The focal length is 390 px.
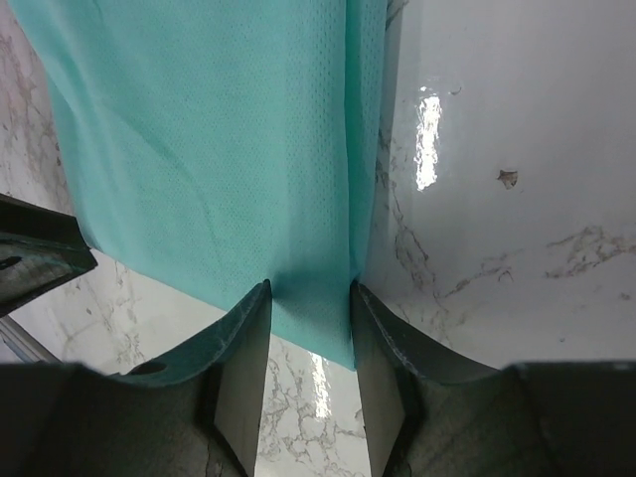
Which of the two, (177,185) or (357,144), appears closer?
(357,144)

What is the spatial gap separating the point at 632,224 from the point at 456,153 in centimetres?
4.6

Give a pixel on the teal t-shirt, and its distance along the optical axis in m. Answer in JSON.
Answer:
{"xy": [219, 148], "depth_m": 0.156}

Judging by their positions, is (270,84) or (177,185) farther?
(177,185)

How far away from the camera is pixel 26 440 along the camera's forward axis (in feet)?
0.100

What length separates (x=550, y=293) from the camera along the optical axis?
109mm

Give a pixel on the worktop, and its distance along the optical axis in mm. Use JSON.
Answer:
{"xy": [497, 148], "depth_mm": 104}

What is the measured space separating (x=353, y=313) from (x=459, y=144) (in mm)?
67

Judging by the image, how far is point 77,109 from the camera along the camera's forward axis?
199 mm

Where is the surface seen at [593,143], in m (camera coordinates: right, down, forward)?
(0.066, -0.023, 0.091)

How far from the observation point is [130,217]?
7.91 inches

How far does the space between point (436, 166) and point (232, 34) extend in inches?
3.31

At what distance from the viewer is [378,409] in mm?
89

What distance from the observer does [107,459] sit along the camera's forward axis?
4.0 cm

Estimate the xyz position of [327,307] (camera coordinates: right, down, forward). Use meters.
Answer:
(0.004, 0.026, 0.146)

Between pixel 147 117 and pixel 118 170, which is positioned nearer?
pixel 147 117

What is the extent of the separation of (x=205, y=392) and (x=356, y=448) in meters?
0.154

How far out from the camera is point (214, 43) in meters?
0.140

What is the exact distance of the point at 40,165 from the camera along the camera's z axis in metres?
0.308
